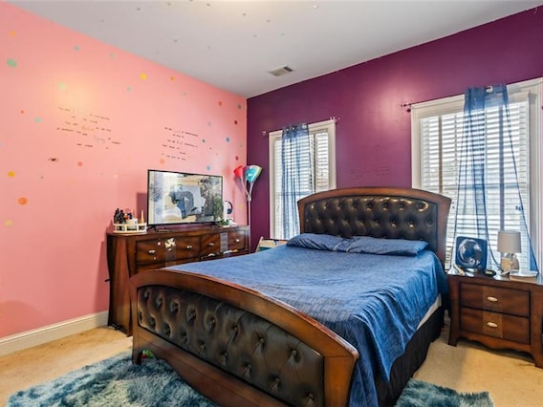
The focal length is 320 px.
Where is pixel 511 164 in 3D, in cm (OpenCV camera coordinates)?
(207, -33, 273)

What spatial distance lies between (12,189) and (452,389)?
3542 mm

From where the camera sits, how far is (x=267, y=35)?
3.06 metres

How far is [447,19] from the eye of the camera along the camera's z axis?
9.21 feet

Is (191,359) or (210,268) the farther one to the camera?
(210,268)

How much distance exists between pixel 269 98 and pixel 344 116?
4.10 feet

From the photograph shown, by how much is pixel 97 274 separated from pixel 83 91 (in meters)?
1.77

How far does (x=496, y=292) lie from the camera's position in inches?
95.0

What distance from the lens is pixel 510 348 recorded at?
2.36 metres

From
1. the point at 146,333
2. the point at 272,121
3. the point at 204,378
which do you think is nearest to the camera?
the point at 204,378

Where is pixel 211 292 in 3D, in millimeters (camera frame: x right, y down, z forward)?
(-324, 486, 1741)

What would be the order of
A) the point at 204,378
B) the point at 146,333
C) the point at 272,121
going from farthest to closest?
the point at 272,121 > the point at 146,333 > the point at 204,378

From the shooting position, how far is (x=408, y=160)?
10.9ft

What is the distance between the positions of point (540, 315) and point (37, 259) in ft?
13.0

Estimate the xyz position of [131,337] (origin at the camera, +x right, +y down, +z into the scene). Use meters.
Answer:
(-1.25, 1.20, 2.86)

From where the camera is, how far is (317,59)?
3.57 m

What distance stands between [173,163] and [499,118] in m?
3.33

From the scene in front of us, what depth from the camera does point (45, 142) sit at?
9.22 feet

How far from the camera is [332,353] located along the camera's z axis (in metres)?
1.20

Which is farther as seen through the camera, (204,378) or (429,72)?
(429,72)

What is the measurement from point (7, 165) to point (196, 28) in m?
1.98

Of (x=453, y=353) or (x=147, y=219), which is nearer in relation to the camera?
(x=453, y=353)

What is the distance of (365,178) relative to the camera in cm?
364
